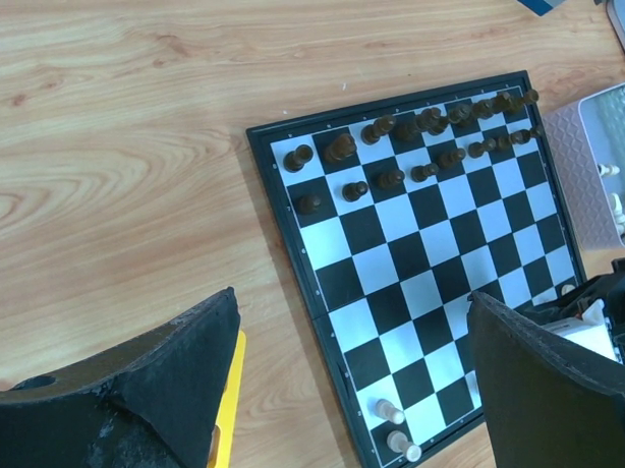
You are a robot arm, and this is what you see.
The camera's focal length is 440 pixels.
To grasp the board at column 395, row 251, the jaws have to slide right.
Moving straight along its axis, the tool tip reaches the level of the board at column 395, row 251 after 16.2 cm.
